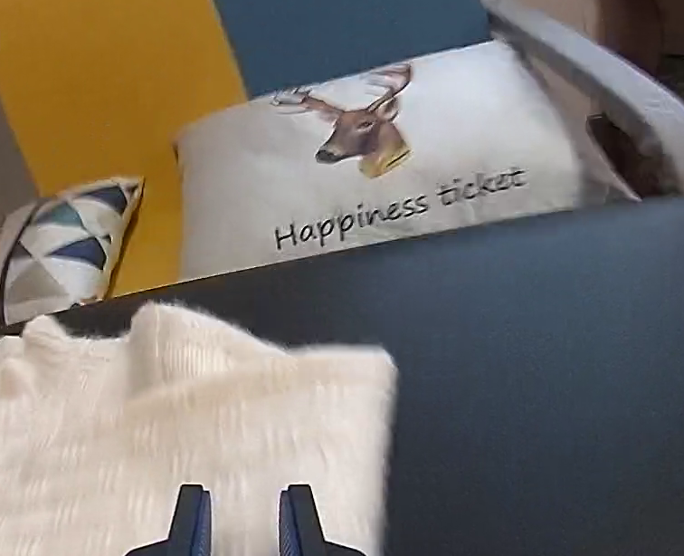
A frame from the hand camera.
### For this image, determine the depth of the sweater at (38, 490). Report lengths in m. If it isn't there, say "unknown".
About 0.210 m

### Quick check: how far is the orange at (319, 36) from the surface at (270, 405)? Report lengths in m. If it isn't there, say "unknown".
unknown

